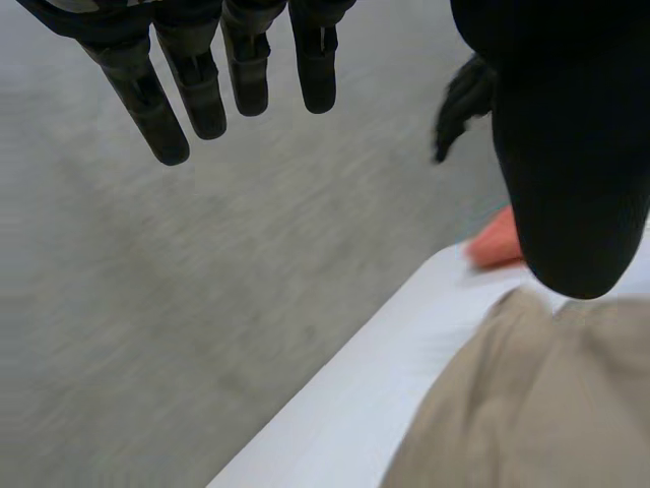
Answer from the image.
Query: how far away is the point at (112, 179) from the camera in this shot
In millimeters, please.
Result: 686 mm
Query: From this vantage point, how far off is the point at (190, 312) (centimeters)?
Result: 70.5 cm
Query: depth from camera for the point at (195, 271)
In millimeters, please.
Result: 725 mm
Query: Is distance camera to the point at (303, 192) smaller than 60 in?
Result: yep
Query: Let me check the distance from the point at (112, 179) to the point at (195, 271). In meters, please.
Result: 0.213 m
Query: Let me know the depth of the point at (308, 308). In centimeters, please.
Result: 82.9 cm
